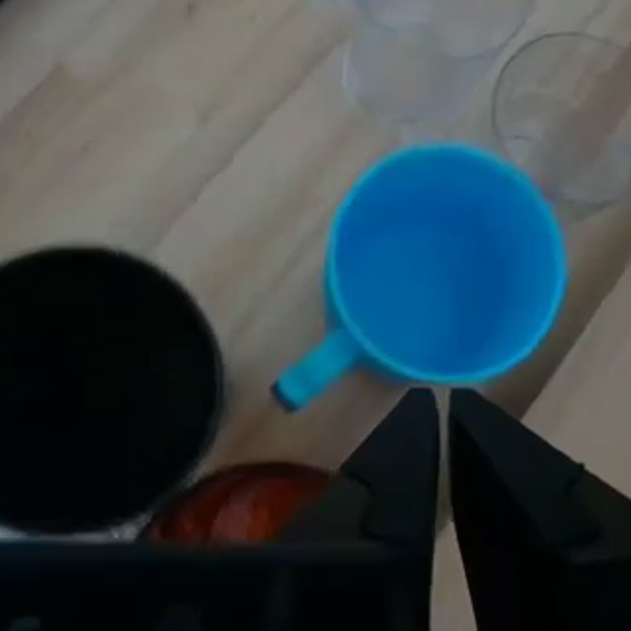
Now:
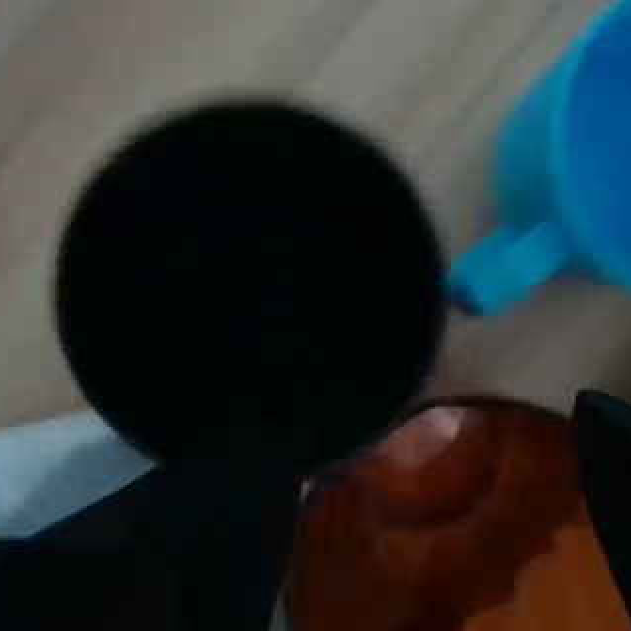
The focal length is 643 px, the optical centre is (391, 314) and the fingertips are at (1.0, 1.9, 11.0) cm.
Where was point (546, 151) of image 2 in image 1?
[327, 281]
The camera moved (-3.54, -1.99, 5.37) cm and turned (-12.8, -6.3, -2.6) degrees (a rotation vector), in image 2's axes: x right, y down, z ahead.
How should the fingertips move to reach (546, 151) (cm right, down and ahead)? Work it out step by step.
Match in image 1: (327, 281)
Lens distortion: small
With the camera's turn undone = (327, 281) rotated by (12.8, 6.3, 2.6) degrees = (402, 132)
Disparity in x = 402 - 546 = -144 px
Pixels from centre = 402 - 391 = 11 px
Depth = (focal length * move right - pixels from centre * move ahead) / disparity = (643 * (-3.54) - 11 * 5.37) / (-144) = (-2276.22 - 59.07) / (-144) = -2335.29 / (-144) = 16.2 cm
Right of the camera = (x - centre x) * depth / focal length = (546 - 391) * 16.2 / 643 = 3.9 cm
Down from the camera = (y - centre y) * depth / focal length = (151 - 314) * 16.2 / 643 = -4.1 cm
Offset = (right, down, depth) - fingertips = (3.9, -4.1, 16.2) - (1.0, 1.9, 11.0) = (2.9, -6.0, 5.2) cm
Between the fingers? no
